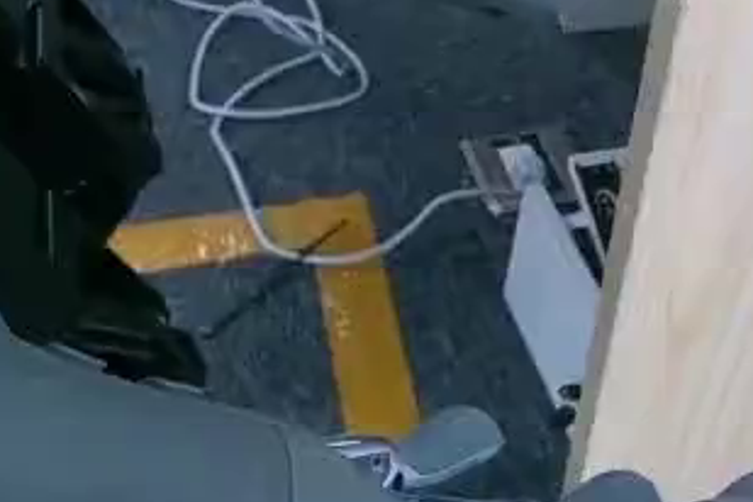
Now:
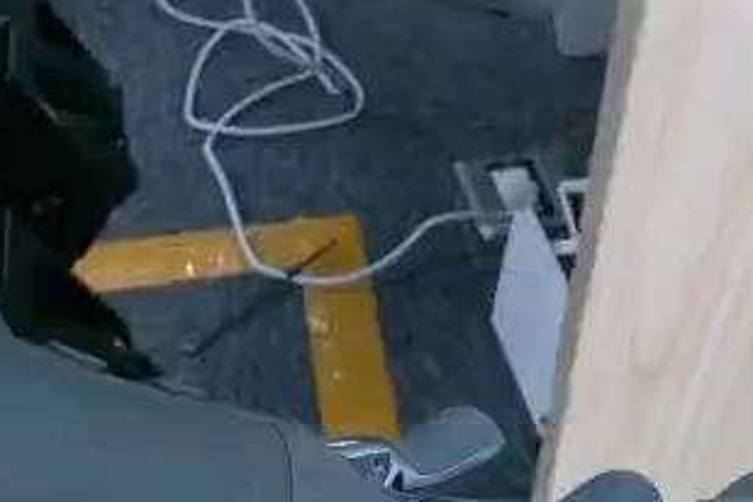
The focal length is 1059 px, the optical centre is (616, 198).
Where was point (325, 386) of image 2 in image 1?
[341, 364]
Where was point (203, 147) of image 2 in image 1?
[210, 130]
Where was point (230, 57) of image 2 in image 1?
[233, 40]
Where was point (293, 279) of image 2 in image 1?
[305, 258]
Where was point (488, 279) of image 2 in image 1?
[498, 255]
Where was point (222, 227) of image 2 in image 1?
[233, 209]
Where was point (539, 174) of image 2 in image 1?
[545, 150]
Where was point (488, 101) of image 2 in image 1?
[491, 78]
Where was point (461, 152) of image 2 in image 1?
[467, 130]
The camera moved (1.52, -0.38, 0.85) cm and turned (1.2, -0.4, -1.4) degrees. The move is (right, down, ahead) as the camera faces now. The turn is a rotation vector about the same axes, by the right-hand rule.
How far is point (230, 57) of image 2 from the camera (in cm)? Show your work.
Match in image 1: (233, 40)
Lens distortion: small
Corrected for the turn = (233, 40) rotated by (-1.2, 0.4, 1.4) degrees = (246, 54)
Shift in x = 246 − 230 = 16 px
Pixels from centre = 246 − 616 = -370 px
Depth = (focal length × move right − pixels from centre × move ahead) / shift = (1059 × 1.52 − (-370) × 0.85) / 16 = (1609.68 − (-314.5)) / 16 = 1924.18 / 16 = 120.3 cm
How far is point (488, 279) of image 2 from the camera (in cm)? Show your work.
Match in image 1: (498, 255)
Lens distortion: small
Corrected for the turn = (498, 255) rotated by (-1.2, 0.4, 1.4) degrees = (504, 274)
Shift in x = 504 − 488 = 16 px
Pixels from centre = 504 − 616 = -112 px
Depth = (focal length × move right − pixels from centre × move ahead) / shift = (1059 × 1.52 − (-112) × 0.85) / 16 = (1609.68 − (-95.2)) / 16 = 1704.88 / 16 = 106.6 cm
